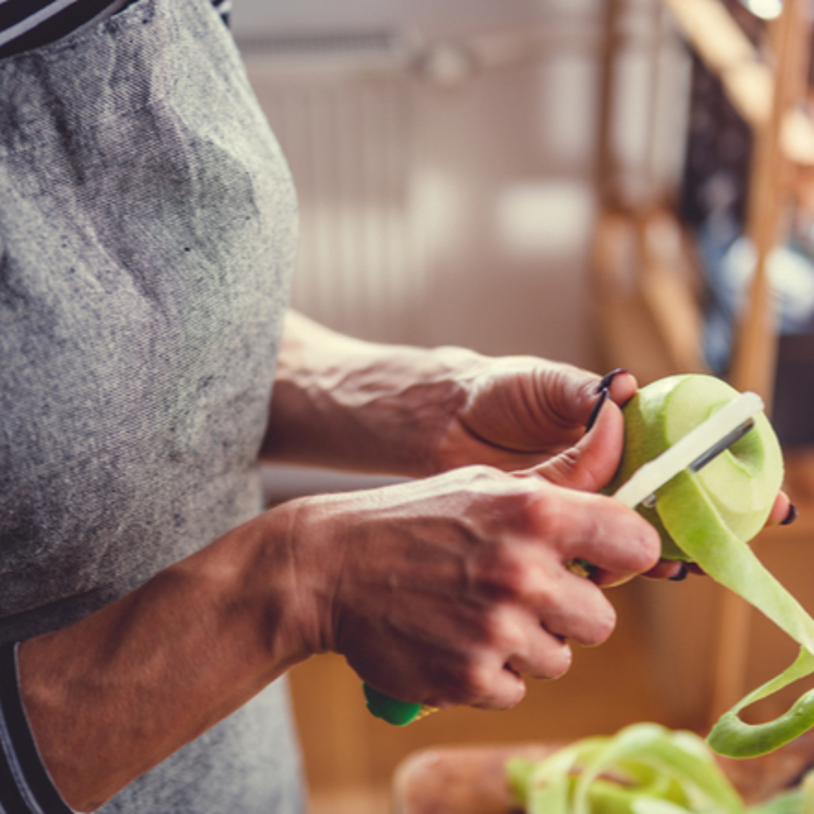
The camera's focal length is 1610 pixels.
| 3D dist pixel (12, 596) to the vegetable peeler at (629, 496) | 0.285 meters |
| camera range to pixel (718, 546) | 0.646 meters |
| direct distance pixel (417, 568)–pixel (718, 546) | 0.122 meters |
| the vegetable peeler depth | 0.646 meters |
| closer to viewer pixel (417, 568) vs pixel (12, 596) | pixel (417, 568) |
